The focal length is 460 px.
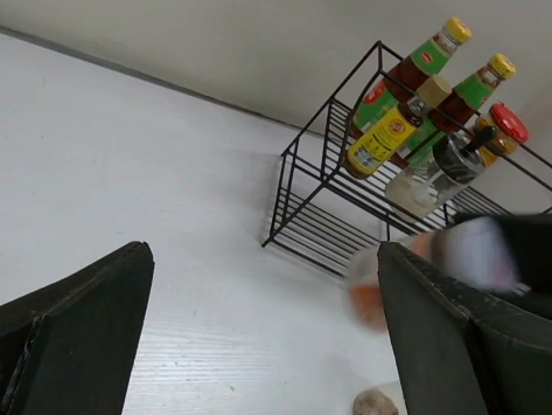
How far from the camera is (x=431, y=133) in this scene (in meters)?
0.59

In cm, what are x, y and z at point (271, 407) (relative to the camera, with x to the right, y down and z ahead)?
(-0.5, 21.4, 49.2)

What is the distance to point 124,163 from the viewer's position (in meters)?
0.57

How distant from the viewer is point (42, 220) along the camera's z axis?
473mm

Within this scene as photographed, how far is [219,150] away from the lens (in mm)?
679

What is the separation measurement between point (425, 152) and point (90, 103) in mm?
434

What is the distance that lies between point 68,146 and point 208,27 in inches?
10.56

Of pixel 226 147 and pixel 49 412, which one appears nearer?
pixel 49 412

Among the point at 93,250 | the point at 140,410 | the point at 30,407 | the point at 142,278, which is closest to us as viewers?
the point at 30,407

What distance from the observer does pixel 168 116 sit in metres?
0.66

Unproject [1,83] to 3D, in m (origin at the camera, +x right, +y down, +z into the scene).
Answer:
(-0.325, -0.147, 0.538)

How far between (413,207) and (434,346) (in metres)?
0.50

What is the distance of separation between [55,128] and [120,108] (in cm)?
10.0

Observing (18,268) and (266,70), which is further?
(266,70)

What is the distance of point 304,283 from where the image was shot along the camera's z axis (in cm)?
61.8

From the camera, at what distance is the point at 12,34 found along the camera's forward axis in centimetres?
59.3

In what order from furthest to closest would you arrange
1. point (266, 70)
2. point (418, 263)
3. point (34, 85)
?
point (266, 70)
point (34, 85)
point (418, 263)

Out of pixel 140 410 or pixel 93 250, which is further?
pixel 93 250

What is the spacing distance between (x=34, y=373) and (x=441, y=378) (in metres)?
0.08

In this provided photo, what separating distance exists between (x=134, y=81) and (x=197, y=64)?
0.10 metres

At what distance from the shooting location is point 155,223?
1.785 feet

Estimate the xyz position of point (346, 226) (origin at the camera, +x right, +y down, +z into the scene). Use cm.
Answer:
(11.3, 3.0, 73.6)

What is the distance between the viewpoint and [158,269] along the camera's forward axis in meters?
0.51
